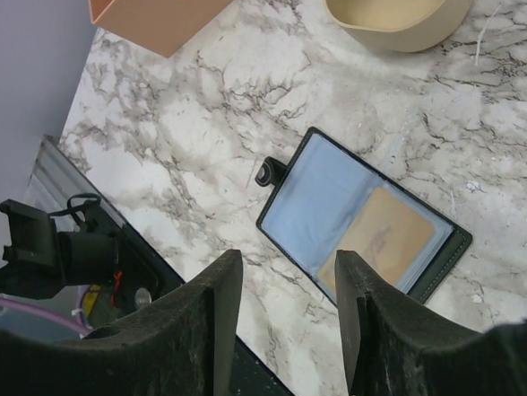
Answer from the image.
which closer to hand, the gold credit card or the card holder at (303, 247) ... The gold credit card
